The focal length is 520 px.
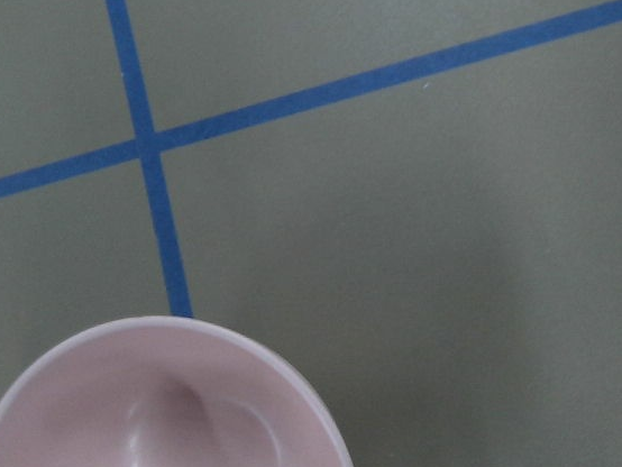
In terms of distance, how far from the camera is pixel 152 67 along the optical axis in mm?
240

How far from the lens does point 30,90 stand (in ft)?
0.808

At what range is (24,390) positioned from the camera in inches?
6.38

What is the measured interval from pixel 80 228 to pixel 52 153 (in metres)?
0.039

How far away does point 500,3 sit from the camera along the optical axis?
8.80 inches

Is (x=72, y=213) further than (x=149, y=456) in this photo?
Yes

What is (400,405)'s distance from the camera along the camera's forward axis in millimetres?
212

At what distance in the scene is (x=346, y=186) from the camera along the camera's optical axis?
223mm

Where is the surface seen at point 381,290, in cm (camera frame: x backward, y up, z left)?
(-21.7, -2.4, -2.9)

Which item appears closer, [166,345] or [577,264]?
[166,345]

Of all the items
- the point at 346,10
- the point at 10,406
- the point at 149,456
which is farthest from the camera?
the point at 346,10

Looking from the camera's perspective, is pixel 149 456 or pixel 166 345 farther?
pixel 149 456

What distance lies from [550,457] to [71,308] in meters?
0.211

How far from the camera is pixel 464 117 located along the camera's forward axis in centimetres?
22.0

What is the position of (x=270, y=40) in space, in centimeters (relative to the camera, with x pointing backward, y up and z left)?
(-23.5, 8.7, 1.9)

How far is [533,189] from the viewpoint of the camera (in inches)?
8.40

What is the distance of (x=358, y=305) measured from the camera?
0.217 metres

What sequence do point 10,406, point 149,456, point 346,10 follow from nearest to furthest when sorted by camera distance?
point 10,406
point 149,456
point 346,10

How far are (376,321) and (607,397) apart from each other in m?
0.094

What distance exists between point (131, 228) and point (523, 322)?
172mm

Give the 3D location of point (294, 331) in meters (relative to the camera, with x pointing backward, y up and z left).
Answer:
(-0.222, -0.042, 0.007)

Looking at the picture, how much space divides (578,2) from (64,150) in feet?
0.776

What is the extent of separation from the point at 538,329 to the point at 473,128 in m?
0.087
